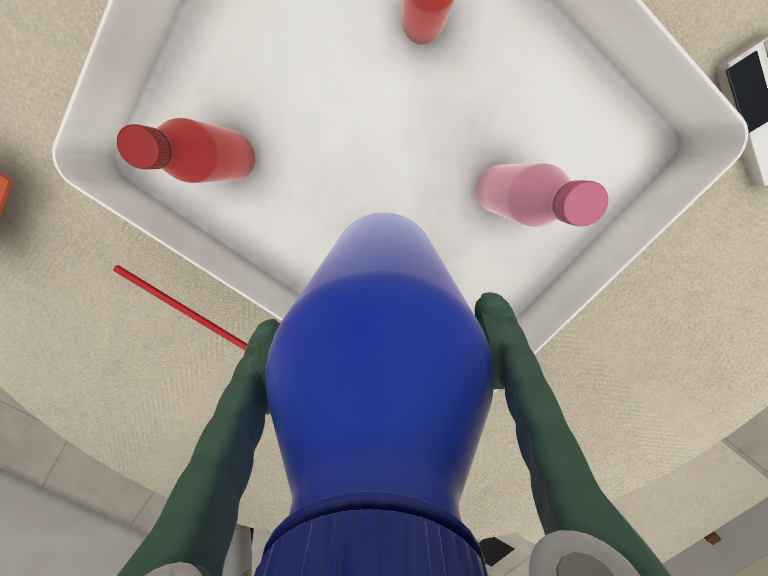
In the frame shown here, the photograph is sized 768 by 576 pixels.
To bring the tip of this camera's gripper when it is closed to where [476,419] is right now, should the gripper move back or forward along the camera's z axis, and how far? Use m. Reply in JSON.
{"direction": "back", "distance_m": 0.073}

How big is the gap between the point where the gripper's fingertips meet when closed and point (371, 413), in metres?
0.09

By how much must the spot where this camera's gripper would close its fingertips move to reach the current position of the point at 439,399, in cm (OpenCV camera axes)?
(1.6, 0.6, -8.4)

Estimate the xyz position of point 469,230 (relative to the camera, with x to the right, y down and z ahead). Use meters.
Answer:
(0.114, -0.077, 0.445)

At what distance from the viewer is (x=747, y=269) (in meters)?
0.47

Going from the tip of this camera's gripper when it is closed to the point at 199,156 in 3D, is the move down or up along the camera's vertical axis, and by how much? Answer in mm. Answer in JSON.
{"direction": "up", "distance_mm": 144}

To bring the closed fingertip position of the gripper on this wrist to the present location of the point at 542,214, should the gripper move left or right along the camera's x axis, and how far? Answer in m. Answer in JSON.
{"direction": "right", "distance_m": 0.135}

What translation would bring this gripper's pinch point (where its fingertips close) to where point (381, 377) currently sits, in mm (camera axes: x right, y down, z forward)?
(1, -1, -85)

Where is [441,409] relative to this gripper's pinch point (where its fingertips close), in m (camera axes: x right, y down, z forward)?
(0.017, 0.008, -0.085)

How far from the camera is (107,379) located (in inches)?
20.93

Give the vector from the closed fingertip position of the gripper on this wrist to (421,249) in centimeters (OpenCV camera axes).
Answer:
(2.1, -4.5, 0.3)

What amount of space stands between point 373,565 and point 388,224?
7.67 inches

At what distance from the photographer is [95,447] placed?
1.899 ft

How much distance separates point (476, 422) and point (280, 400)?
0.06 meters

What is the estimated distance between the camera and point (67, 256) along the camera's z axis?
464 mm

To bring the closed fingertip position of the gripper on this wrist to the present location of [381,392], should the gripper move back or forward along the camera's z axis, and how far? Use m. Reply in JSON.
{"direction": "back", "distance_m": 0.088}

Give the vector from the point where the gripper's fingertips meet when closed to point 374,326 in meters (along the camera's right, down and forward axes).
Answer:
(-0.002, -0.013, -0.073)

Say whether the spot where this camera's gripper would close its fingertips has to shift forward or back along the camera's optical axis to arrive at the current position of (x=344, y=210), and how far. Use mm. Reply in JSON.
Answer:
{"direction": "forward", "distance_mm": 262}

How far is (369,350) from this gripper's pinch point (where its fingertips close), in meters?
0.08

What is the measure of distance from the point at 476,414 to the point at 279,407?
61 mm
